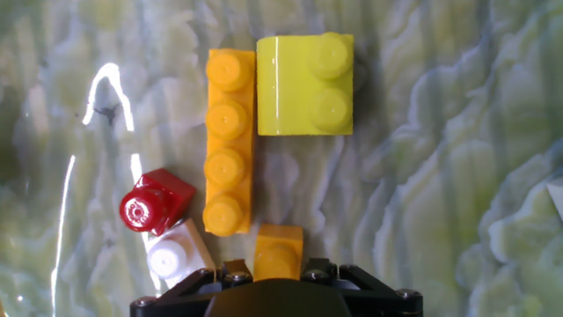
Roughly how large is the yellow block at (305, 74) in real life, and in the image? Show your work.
Real size: about 6.0 cm
Edges: (305, 36), (305, 134)
Apparent size = 134 - 36 = 98 px
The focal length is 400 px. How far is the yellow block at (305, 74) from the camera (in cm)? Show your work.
Distance from the camera = focal length * real size / apparent size = 400 * 6.0 / 98 = 24.5 cm
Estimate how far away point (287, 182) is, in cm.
29.2
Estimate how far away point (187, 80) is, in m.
0.29
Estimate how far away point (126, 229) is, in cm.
29.8
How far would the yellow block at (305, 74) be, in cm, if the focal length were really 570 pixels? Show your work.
Distance from the camera = focal length * real size / apparent size = 570 * 6.0 / 98 = 34.9 cm
